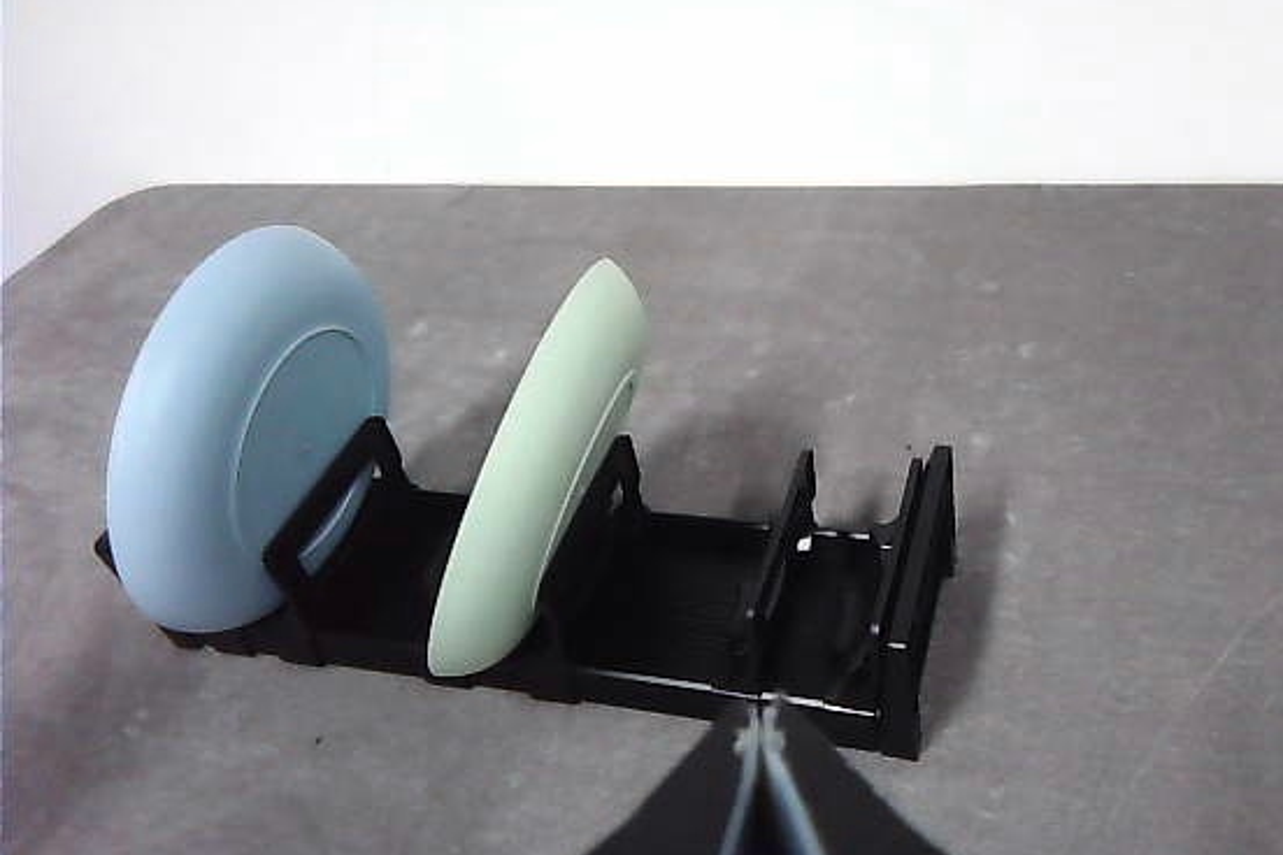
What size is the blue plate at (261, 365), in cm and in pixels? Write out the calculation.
True size ≈ 18.3 cm
Edge pixels: (138, 607), (335, 248)
Size in the image = √((335 − 138)² + (607 − 248)²) = 409 px
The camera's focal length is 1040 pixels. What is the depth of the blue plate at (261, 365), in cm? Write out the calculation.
Depth = focal length × true size / size in the image = 1040 × 18.3 / 409 = 46.5 cm
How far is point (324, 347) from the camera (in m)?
0.493
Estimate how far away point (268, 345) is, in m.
0.452
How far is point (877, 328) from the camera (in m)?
0.677
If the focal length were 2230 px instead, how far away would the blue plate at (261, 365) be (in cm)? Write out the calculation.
Depth = focal length × true size / size in the image = 2230 × 18.3 / 409 = 99.8 cm
